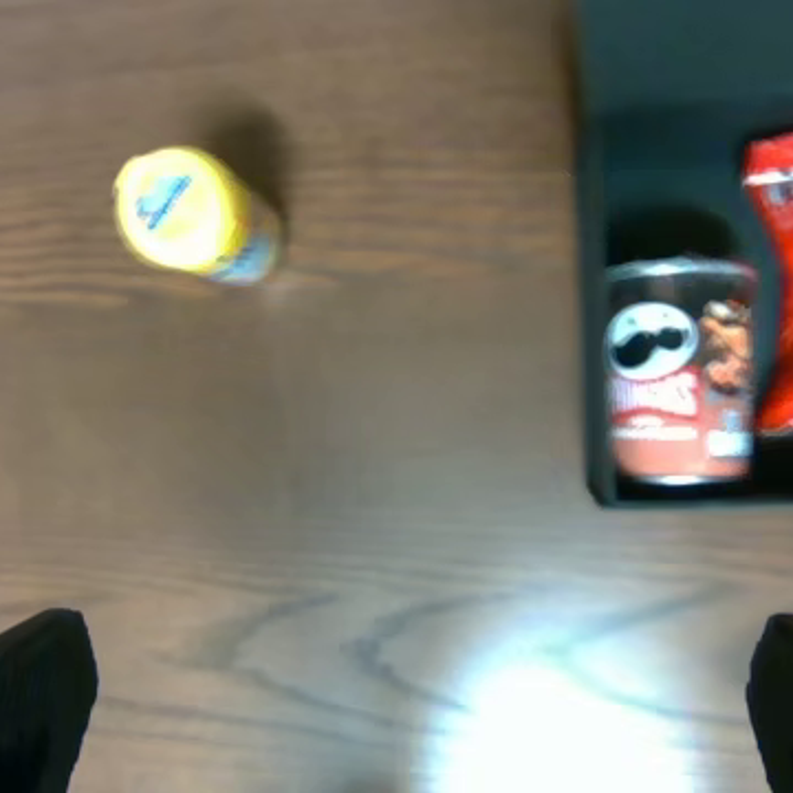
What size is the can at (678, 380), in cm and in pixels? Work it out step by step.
True size ≈ 10.3 cm
Edge pixels: (677, 483), (680, 259)
Size in pixels = √((680 - 677)² + (483 - 259)²) = 224 px
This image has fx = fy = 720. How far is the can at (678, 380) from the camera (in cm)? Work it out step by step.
Depth = focal length × true size / size in pixels = 720 × 10.3 / 224 = 33.1 cm
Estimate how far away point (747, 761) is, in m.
0.384
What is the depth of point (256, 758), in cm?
42.8
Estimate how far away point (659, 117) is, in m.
0.329
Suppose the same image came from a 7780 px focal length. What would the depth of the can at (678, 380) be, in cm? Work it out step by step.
Depth = focal length × true size / size in pixels = 7780 × 10.3 / 224 = 357.7 cm
